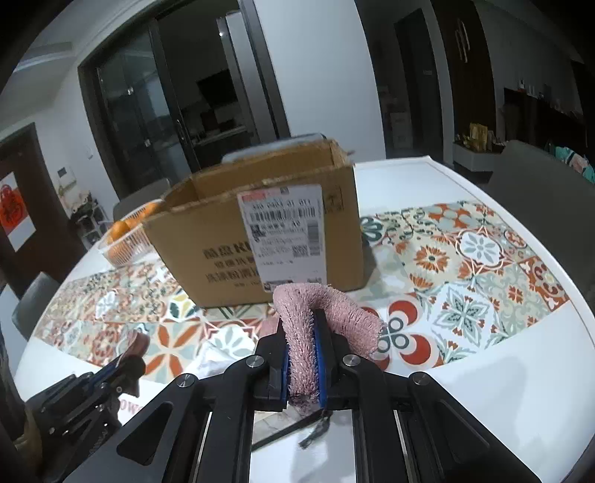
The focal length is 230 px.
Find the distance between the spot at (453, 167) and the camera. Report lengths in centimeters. In this image, the depth of the spot at (453, 167) is roughly 200.2 centimeters.
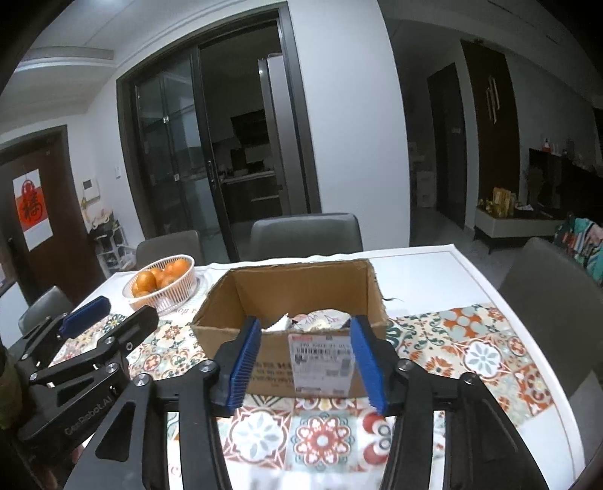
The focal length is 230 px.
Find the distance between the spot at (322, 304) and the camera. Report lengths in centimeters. In this image, the depth of the spot at (322, 304) is roughly 37.8 centimeters.
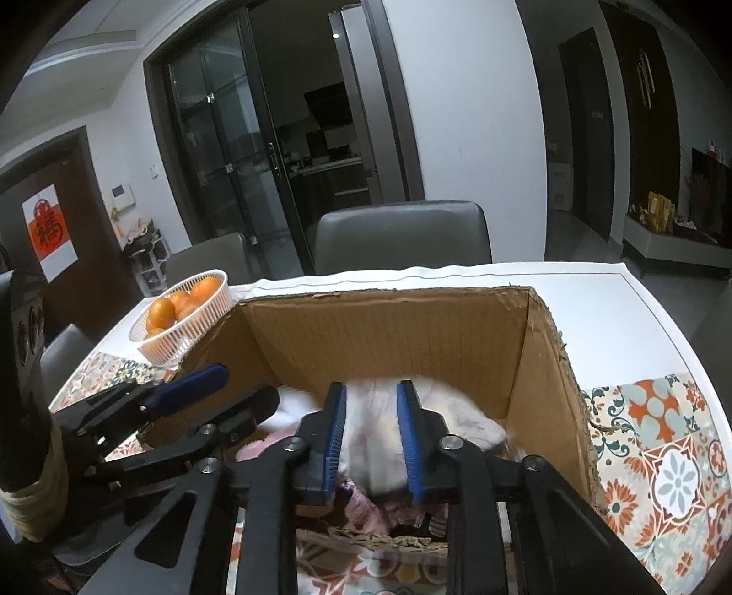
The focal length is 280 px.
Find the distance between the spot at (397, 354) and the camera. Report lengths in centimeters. In this image, the depth of the spot at (397, 354) is roughly 20.9 centimeters.
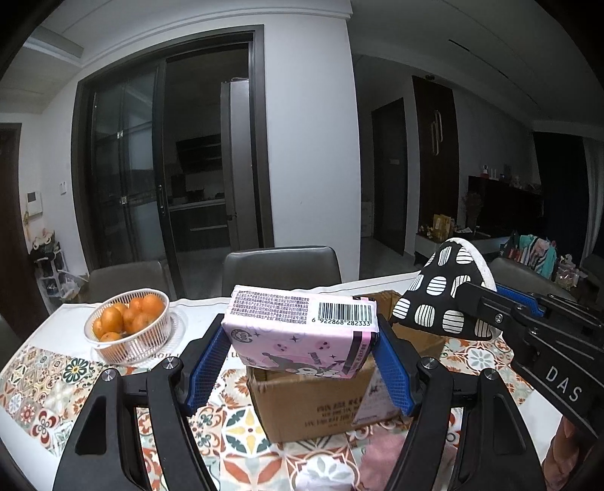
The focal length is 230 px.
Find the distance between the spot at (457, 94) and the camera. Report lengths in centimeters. In this image, the depth of the spot at (457, 94) is roughly 189.1 centimeters.
